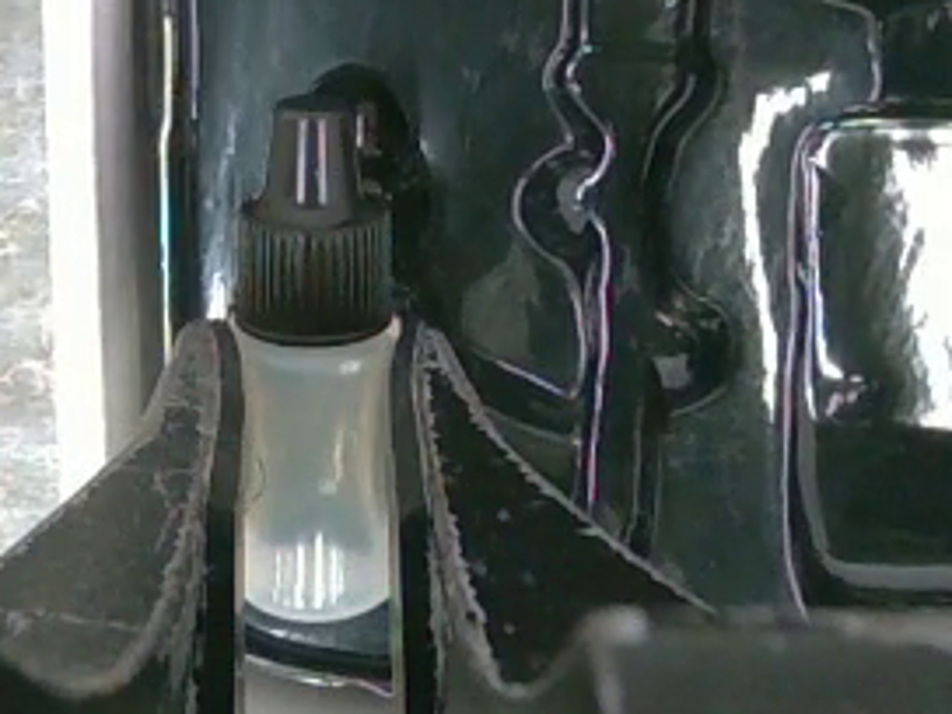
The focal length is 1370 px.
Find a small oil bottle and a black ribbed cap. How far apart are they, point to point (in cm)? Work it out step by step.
Small oil bottle: at (309, 320), depth ≈ 13.9 cm
Black ribbed cap: at (309, 236), depth ≈ 13.7 cm
Gap in the image plane ≈ 0.9 cm
Depth gap = 13.9 − 13.7 = 0.2 cm
Straight-line distance = √(gap in the image plane² + depth gap²) = √(0.9² + 0.2²) = 0.9 cm
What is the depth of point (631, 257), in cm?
14.9
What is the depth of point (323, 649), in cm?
16.0
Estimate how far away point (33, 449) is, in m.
0.227
